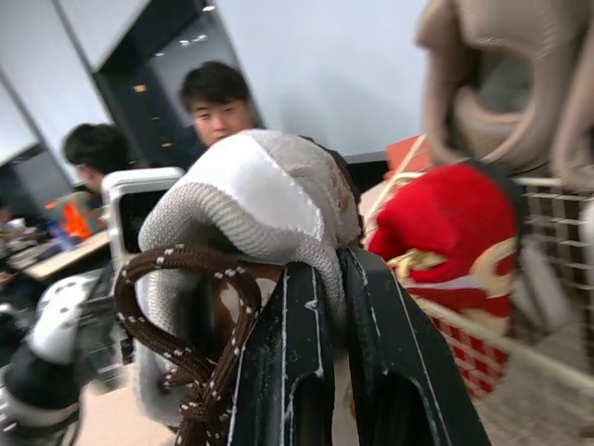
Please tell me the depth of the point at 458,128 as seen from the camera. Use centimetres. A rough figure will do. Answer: It's roughly 21 centimetres from the lens.
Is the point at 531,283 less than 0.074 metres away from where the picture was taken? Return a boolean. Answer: false
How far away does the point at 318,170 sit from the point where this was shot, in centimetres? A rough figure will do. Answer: Close to 10 centimetres.
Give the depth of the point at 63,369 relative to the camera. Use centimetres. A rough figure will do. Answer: Depth: 28 centimetres.
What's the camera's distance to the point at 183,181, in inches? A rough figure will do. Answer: It's 3 inches away.
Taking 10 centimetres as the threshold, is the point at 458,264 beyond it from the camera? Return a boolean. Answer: true
